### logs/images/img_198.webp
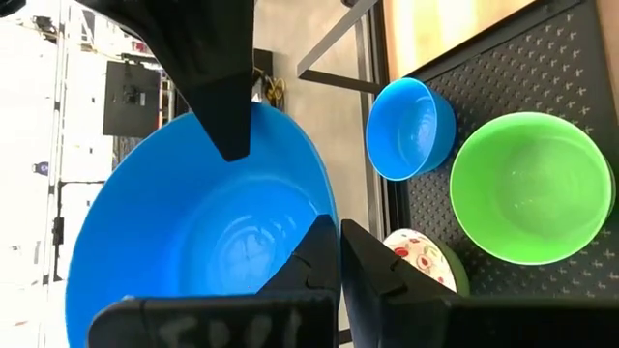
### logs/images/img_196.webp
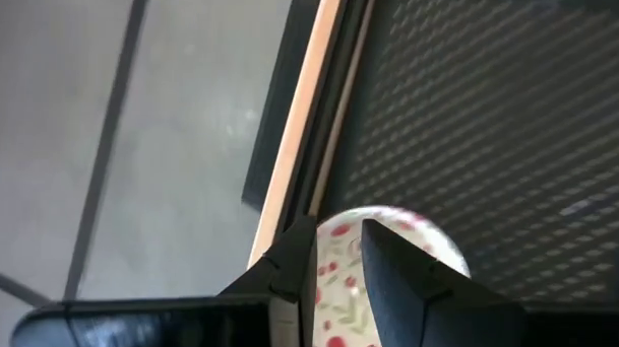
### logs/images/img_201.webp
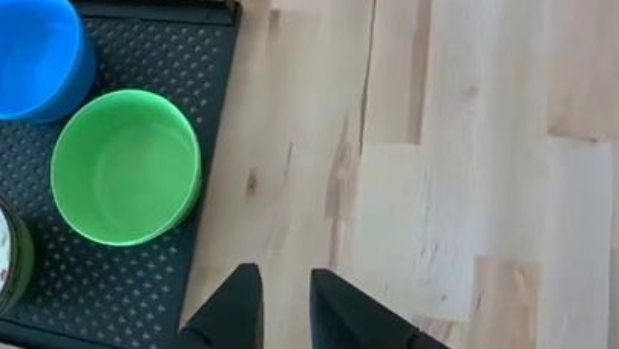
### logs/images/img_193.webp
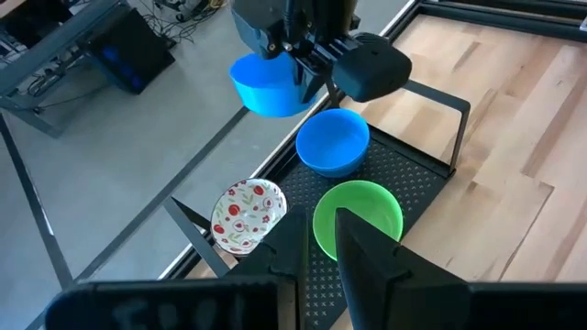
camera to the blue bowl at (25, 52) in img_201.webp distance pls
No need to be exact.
Maybe 43 cm.
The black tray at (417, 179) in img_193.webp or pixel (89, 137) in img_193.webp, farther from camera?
The more distant is pixel (89, 137) in img_193.webp.
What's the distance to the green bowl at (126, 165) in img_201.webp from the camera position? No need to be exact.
40 cm or so.
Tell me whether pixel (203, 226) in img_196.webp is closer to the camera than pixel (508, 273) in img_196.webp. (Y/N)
N
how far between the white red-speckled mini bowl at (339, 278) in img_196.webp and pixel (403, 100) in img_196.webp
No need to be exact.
It comes to 15 cm.
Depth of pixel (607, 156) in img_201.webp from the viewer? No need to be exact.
Somewhere near 38 cm.
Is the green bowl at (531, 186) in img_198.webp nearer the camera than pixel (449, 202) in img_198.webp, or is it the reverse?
the green bowl at (531, 186) in img_198.webp
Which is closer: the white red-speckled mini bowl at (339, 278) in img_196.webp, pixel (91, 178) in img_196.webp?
The white red-speckled mini bowl at (339, 278) in img_196.webp is in front.
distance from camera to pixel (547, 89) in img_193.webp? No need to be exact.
It's roughly 47 cm from the lens.
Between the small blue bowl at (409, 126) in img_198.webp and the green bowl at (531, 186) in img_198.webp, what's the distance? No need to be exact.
Just about 17 cm.
